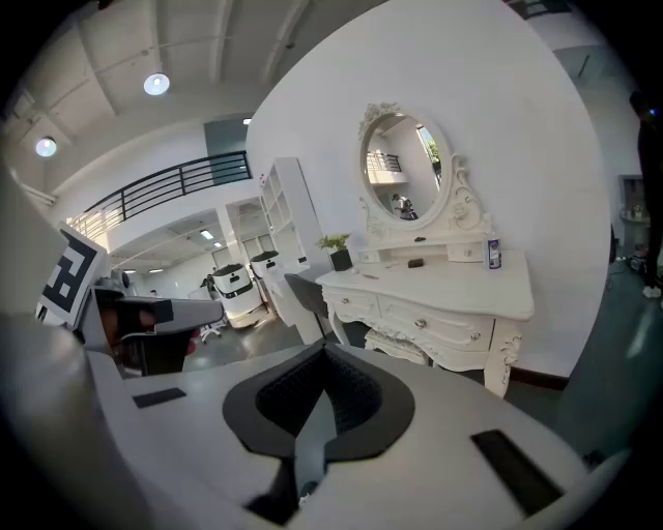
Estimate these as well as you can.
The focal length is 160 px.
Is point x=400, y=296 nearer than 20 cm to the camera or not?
no
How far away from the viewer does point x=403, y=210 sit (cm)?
About 79.9 cm.
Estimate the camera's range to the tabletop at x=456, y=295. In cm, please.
I'd say 34.9 cm.
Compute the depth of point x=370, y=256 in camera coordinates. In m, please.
The depth is 0.930 m.
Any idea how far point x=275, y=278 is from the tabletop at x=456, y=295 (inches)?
58.7 in or so.
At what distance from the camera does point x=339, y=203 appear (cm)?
Point x=339, y=203 sits about 119.7 cm away.
